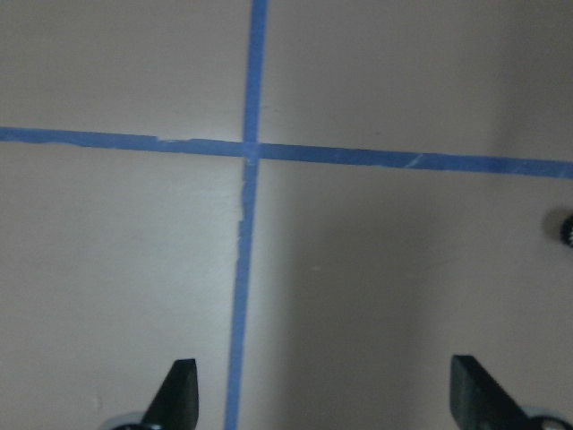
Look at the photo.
Depth check: which is nearer the camera, the point at (47, 140) or the point at (458, 366)?
Answer:
the point at (458, 366)
In this image, is the point at (466, 374) over 2 inches away from the camera? Write 1 for yes and 0 for no.
Answer:
1
How far are the point at (46, 68) and the point at (236, 98) from each other? I need it in inches. Round it. Spell it out.
Answer:
six inches
Along the viewing direction, how far away is the point at (500, 348)? I need it in inches. Round it. Spell it out.
Answer:
twelve inches
the camera and the point at (46, 68) less than 5 inches apart? Write 1 for yes and 0 for no.
Answer:
0
Range to the point at (258, 349)? I need it in inches. Round it. Spell it out.
Answer:
thirteen inches
Estimate how far from the lens the point at (236, 98) is. I need it in inches. Round it. Spell it out.
Answer:
eleven inches
